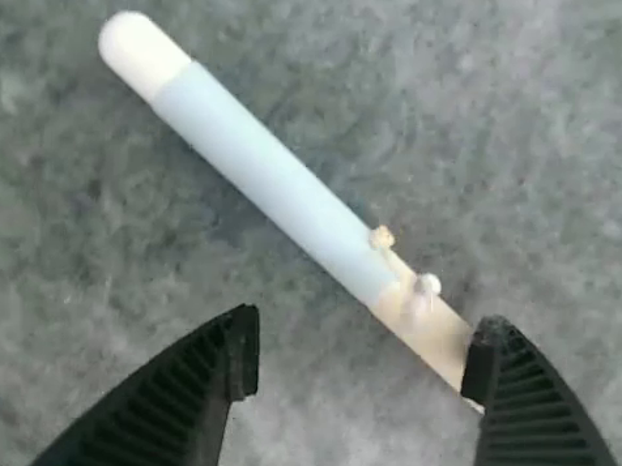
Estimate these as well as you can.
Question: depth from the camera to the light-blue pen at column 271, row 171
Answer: Around 0.113 meters.

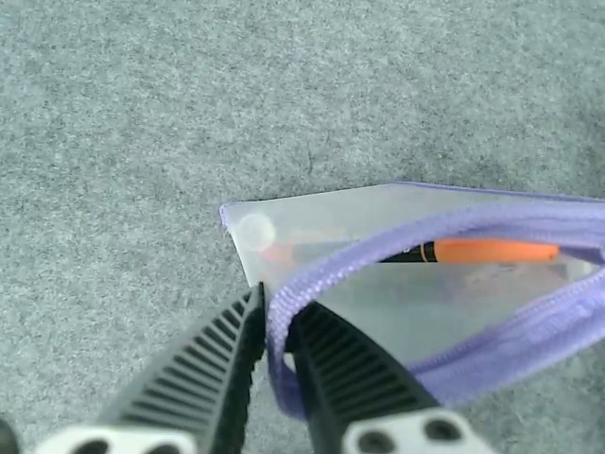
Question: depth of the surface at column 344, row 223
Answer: Around 0.308 meters.

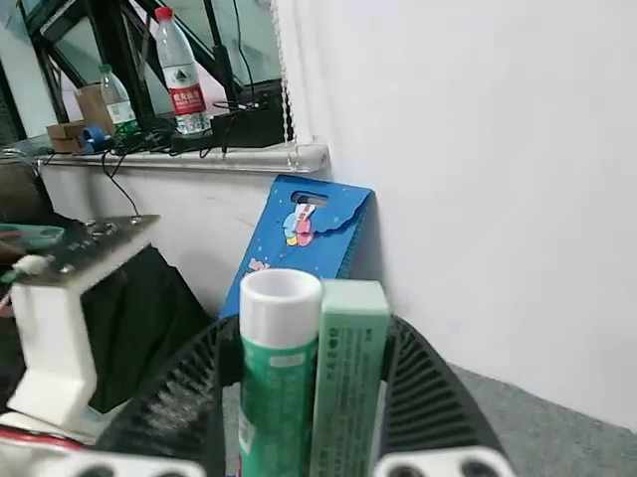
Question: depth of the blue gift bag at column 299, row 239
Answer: Around 0.597 meters.

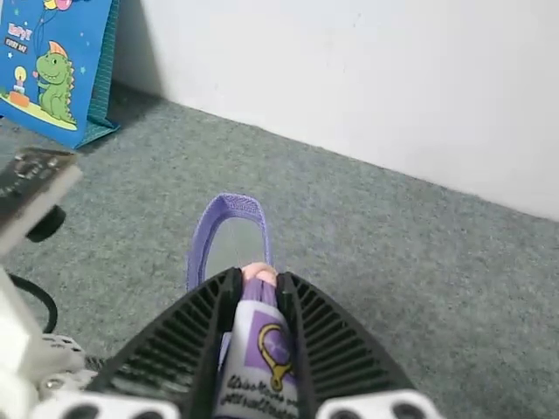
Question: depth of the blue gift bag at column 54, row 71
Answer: Around 0.546 meters.

